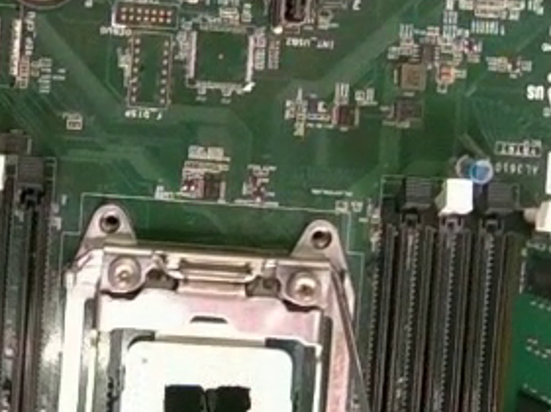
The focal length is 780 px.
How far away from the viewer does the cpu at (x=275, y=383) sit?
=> 20.6 centimetres
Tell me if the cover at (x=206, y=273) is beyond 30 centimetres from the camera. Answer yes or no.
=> No
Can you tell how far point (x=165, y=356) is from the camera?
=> 20.0 centimetres
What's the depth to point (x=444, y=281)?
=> 21.5 centimetres
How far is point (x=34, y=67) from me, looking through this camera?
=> 19.5 centimetres
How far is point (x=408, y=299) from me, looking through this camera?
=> 21.5 centimetres
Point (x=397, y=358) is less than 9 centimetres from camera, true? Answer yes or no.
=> No
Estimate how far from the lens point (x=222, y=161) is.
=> 20.6 centimetres
